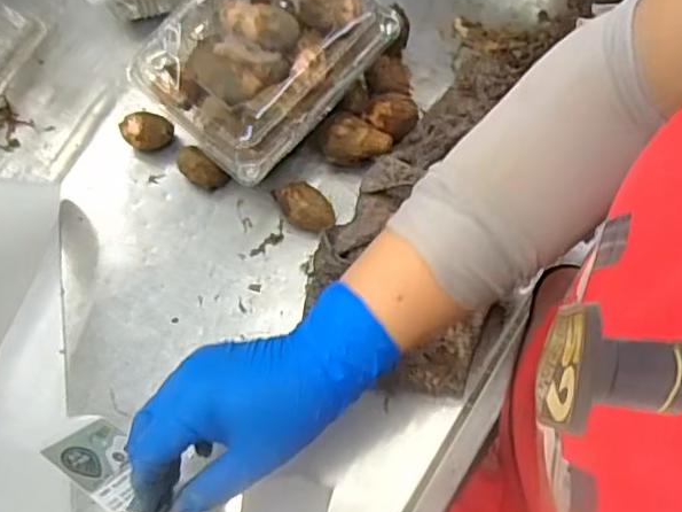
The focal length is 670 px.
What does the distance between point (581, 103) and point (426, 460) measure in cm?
28.2

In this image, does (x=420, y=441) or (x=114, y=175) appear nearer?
(x=420, y=441)

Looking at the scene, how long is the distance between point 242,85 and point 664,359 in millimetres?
374

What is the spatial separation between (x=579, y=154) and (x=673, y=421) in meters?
0.16

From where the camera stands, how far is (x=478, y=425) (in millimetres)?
487

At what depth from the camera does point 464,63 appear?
1.971 ft

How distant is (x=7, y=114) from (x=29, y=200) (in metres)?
0.14

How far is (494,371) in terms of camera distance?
1.667ft

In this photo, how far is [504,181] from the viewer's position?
13.64 inches

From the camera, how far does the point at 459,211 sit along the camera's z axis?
1.146ft

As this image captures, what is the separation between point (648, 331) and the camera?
0.24 metres

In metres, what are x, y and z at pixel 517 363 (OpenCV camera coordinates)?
(0.134, 0.082, 0.501)

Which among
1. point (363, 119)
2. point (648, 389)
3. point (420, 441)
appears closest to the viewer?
point (648, 389)

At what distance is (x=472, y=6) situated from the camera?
2.045 feet

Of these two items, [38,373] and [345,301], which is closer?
[345,301]

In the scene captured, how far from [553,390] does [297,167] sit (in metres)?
0.32

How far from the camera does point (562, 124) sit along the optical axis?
0.34 meters

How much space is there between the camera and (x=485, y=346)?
0.53 metres

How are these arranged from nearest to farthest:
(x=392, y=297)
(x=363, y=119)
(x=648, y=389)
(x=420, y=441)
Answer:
1. (x=648, y=389)
2. (x=392, y=297)
3. (x=420, y=441)
4. (x=363, y=119)

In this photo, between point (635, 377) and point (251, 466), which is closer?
point (635, 377)

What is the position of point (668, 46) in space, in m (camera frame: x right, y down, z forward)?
(0.148, -0.094, 0.306)

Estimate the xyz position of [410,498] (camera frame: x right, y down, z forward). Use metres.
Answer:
(0.051, 0.177, 0.477)

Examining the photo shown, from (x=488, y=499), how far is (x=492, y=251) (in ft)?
0.81
